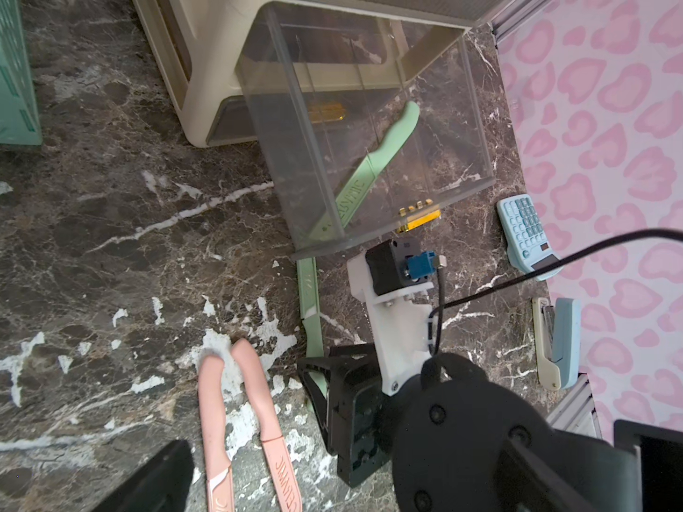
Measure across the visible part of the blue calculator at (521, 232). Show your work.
Actual span: about 12.7 cm
Opposite edges: (506, 198), (538, 268)
Apparent span = sqrt((538 - 506)^2 + (268 - 198)^2) = 77 px
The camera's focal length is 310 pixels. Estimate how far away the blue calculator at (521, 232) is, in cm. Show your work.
Distance from the camera = focal length * actual span / apparent span = 310 * 12.7 / 77 = 51.1 cm
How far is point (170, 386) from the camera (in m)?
0.240
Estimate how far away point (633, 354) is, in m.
0.630
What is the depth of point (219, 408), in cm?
25.3
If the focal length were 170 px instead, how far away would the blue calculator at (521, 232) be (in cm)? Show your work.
Distance from the camera = focal length * actual span / apparent span = 170 * 12.7 / 77 = 28.0 cm
